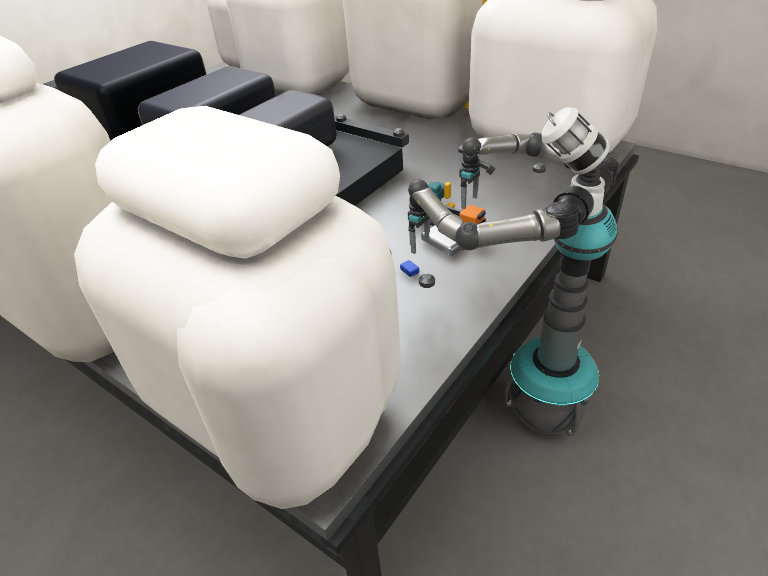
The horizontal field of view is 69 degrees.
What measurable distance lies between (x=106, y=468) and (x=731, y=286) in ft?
11.324

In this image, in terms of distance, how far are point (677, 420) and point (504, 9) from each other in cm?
201.9

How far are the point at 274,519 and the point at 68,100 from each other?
1726 mm

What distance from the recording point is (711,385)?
272.7cm

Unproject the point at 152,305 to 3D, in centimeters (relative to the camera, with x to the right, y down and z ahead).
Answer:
(-48.5, 3.7, 117.9)

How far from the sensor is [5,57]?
4.732ft

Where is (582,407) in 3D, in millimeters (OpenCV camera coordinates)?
(846, 509, 2401)

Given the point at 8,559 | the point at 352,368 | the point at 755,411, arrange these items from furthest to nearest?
the point at 755,411, the point at 8,559, the point at 352,368

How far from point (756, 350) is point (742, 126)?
206.7cm

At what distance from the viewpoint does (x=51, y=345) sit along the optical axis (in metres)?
1.780

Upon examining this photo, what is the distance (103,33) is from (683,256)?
4553 mm

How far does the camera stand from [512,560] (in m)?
2.154

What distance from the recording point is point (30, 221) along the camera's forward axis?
1.514 m

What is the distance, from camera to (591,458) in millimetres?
2466

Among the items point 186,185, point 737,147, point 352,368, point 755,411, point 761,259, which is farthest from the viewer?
point 737,147

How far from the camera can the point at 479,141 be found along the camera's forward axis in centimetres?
206.4

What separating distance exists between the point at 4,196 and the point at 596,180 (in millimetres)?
1699

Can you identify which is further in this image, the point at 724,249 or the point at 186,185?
the point at 724,249

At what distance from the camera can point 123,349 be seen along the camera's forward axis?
1.396 metres

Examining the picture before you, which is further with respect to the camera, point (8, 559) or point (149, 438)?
point (149, 438)

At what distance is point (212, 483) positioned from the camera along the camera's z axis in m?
2.487

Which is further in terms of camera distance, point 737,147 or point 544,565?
point 737,147

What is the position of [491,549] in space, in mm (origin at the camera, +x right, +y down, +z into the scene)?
(418, 1017, 2191)
